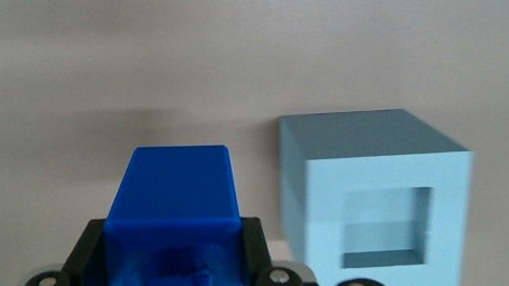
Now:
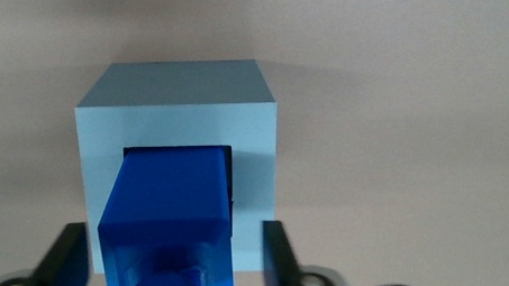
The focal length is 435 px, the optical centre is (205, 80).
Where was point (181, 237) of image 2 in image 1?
moved
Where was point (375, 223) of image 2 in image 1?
[499, 249]
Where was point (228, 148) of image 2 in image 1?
[424, 190]
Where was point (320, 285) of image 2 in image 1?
on the gripper
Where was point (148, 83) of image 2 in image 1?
[338, 136]
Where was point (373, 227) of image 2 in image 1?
[497, 252]
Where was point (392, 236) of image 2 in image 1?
out of view
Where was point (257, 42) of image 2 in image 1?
[405, 95]
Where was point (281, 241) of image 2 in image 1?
on the gripper
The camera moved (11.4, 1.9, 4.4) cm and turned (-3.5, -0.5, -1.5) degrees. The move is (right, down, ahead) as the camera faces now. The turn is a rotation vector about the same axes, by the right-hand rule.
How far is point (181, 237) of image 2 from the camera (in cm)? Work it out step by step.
In image 1: it moved, so can't triangulate
Depth ≈ 14.2 cm
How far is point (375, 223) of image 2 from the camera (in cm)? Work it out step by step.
In image 1: (499, 249)
Lens distortion: small
Without the rotation = (499, 249) rotated by (3.5, 0.5, 1.5) degrees = (494, 227)
Shift in x = 494 − 375 = 119 px
Pixels from centre = 494 − 205 = 289 px
Depth = (focal length × move right − pixels from centre × move ahead) / shift = (435 × 11.4 − 289 × 4.4) / 119 = (4959 − 1271.6) / 119 = 3687.4 / 119 = 31.0 cm
